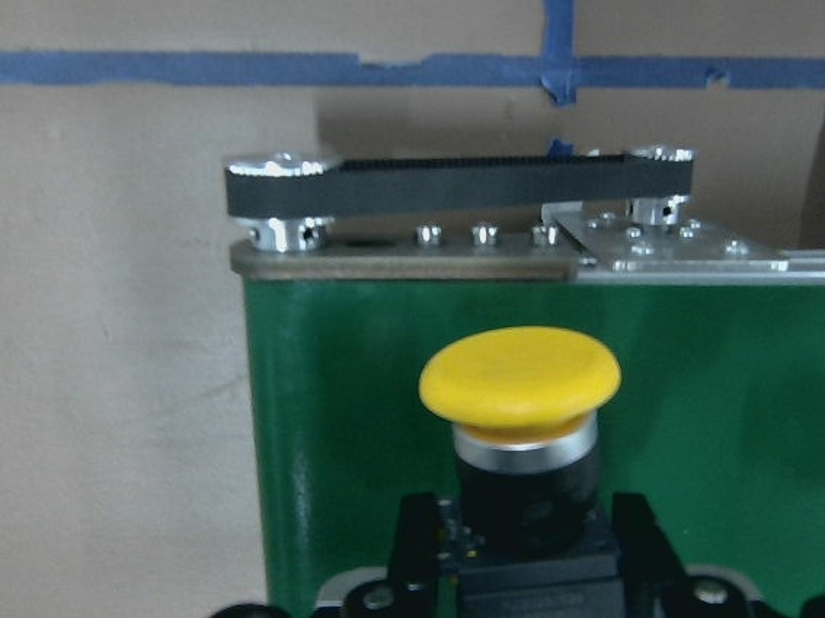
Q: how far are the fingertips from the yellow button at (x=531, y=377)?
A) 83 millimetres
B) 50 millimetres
B
